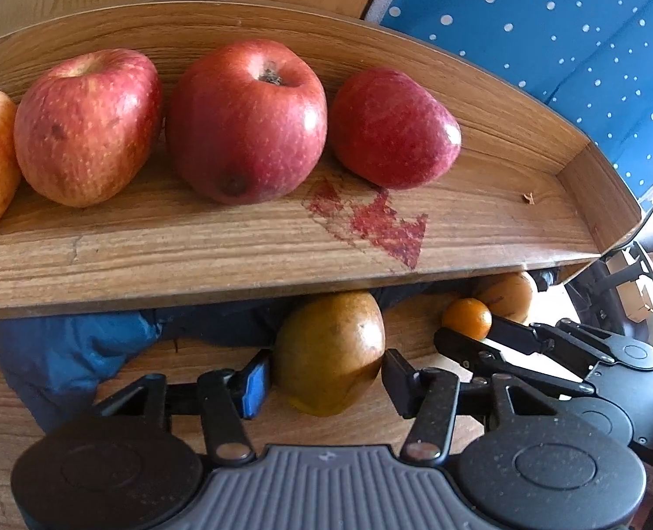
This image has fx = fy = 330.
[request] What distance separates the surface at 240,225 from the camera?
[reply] Depth: 12.9 cm.
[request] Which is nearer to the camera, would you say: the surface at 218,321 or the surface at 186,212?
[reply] Looks like the surface at 186,212.
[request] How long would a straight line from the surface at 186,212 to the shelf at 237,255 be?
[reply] Close to 2.9 cm.
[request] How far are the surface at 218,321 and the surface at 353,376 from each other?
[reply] Roughly 6.9 cm in a straight line.
